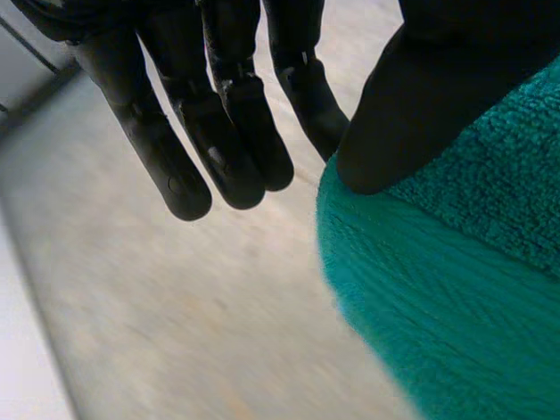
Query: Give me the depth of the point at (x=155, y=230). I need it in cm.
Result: Looks like 72.5 cm.
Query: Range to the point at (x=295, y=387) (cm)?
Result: Estimated at 48.0 cm.
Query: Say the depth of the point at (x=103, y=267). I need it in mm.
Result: 723 mm or so.
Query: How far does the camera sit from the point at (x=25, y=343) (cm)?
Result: Depth: 65.9 cm.
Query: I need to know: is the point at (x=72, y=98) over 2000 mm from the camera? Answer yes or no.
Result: no
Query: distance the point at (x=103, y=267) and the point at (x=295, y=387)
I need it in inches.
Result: That's roughly 18.7 in.
